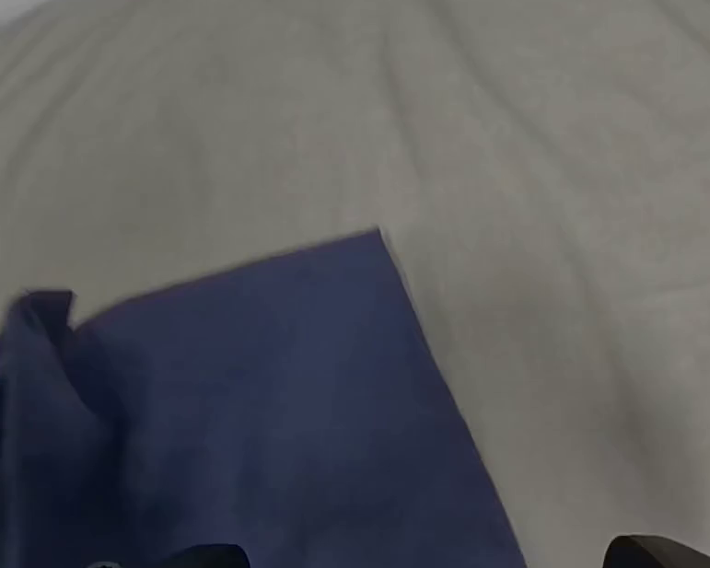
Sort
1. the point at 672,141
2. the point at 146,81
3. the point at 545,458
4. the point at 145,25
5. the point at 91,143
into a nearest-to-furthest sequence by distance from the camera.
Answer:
the point at 545,458
the point at 672,141
the point at 91,143
the point at 146,81
the point at 145,25

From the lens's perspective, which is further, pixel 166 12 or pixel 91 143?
pixel 166 12

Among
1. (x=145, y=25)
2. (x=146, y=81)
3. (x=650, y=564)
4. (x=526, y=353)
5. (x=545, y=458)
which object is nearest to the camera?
(x=650, y=564)

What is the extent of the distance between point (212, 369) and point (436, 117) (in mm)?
154

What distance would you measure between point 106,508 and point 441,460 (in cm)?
12.2

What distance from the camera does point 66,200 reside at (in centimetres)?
27.0

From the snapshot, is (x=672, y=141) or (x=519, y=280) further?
(x=672, y=141)

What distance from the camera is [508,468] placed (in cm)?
14.3

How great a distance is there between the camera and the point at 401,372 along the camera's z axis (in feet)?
0.549

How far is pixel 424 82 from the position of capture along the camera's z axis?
26.4 cm

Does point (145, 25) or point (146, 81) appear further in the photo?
point (145, 25)

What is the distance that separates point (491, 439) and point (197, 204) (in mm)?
169

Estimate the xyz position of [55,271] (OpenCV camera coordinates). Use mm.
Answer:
(-149, -8, 236)

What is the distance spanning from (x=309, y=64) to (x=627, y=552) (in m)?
0.293

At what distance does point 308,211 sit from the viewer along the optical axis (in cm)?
22.1

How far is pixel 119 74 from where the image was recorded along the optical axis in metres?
0.361

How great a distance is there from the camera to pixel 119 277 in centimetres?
22.2

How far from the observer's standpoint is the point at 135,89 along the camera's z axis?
0.334 m

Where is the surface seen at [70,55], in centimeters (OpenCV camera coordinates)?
(-27.6, -21.6, 42.9)

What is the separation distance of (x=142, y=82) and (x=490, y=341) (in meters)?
0.307

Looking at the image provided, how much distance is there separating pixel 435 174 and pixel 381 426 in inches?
4.45

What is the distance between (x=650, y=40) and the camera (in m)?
0.258

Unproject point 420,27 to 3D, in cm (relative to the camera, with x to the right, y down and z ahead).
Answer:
(3.7, -16.3, 30.6)
